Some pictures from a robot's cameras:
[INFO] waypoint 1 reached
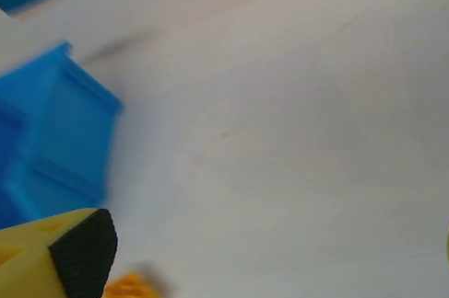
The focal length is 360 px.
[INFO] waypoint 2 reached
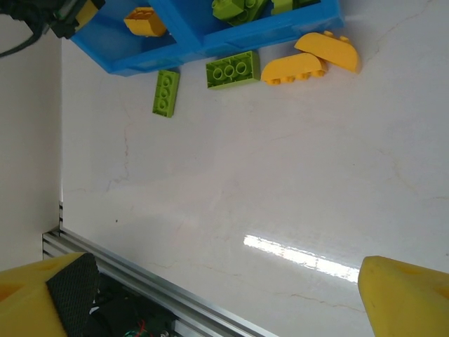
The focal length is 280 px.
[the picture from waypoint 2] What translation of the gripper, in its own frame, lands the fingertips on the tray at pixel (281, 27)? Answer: The fingertips need to go 0.052 m to the right, 0.075 m up and 0.222 m forward.
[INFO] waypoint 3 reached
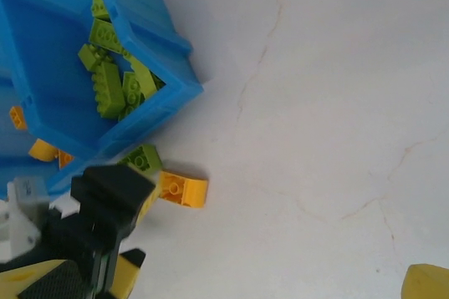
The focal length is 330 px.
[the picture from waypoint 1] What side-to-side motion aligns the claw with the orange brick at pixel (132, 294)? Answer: My estimate is 0.125 m to the left.
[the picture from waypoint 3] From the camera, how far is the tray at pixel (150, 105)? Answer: The camera is 0.333 m from the tray at pixel (150, 105).
